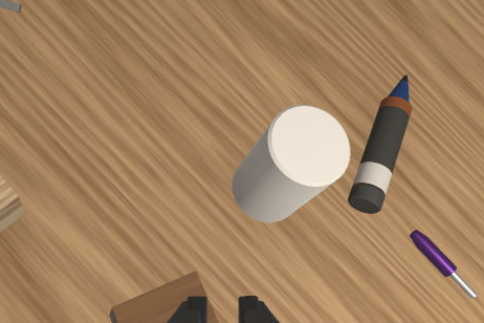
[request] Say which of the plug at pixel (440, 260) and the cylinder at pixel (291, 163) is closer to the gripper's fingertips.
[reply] the cylinder
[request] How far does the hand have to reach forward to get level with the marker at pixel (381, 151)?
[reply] 13.3 centimeters
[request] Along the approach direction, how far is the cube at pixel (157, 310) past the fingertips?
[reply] 4.6 centimeters
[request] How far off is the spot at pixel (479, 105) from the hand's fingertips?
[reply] 25.3 centimeters
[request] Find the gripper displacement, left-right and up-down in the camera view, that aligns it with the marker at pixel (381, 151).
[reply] right 8.6 centimeters; up 2.2 centimeters
